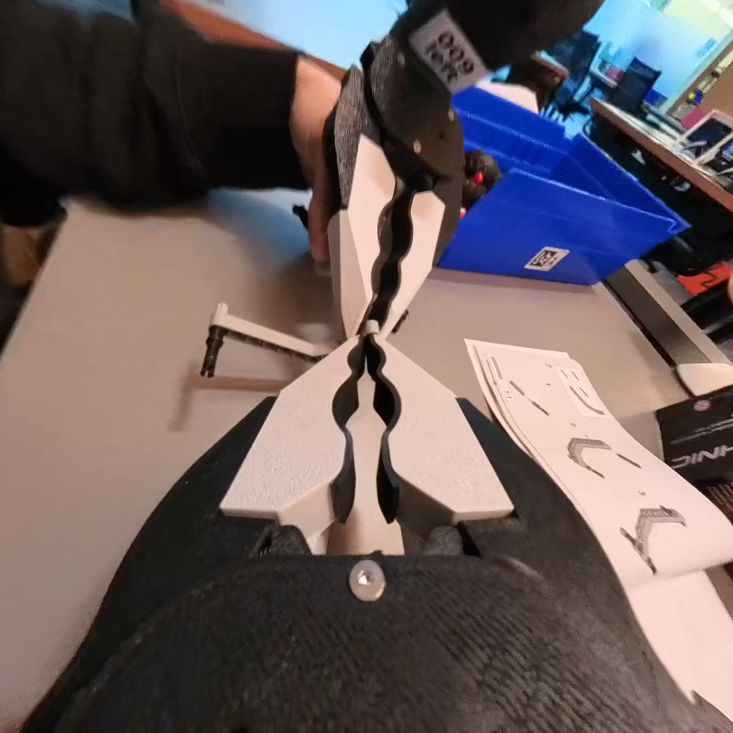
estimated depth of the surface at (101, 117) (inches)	7
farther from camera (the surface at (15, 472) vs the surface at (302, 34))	surface at (302, 34)
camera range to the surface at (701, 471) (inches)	9
